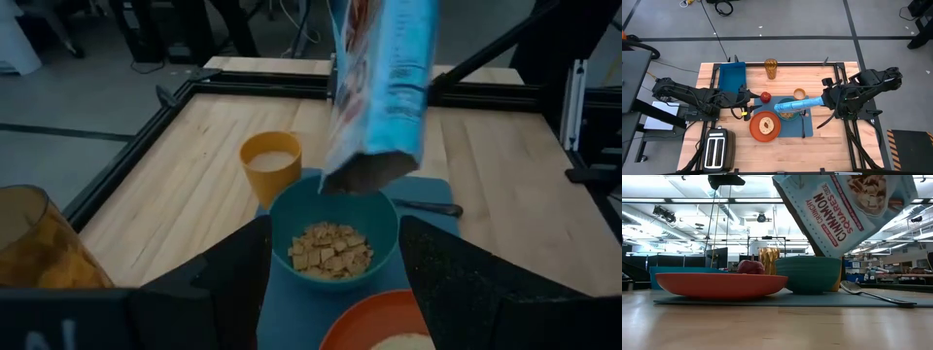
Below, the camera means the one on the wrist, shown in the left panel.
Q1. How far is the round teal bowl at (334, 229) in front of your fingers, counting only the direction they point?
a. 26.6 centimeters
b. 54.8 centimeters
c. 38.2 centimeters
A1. a.

